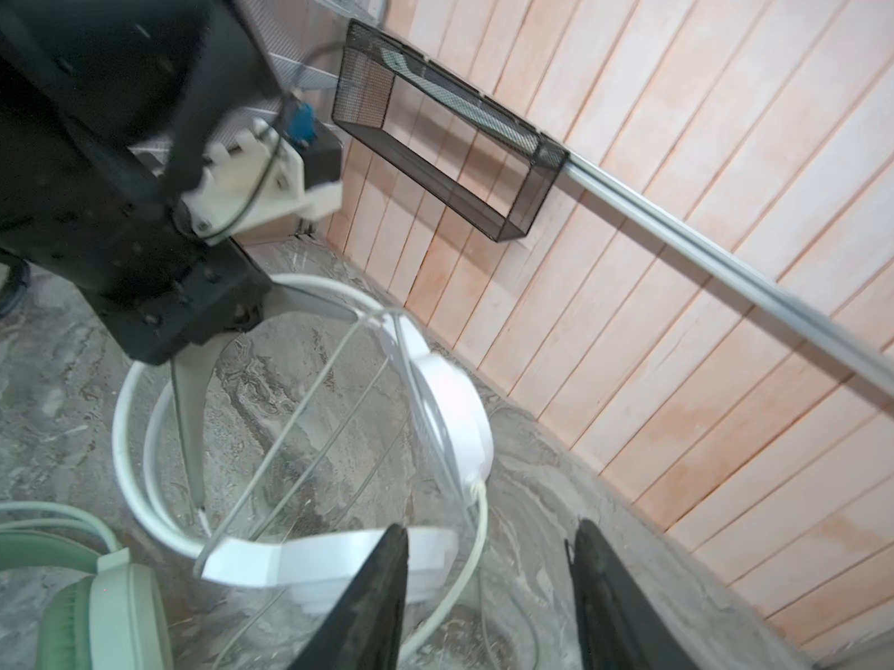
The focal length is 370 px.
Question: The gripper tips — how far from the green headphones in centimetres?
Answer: 26.9

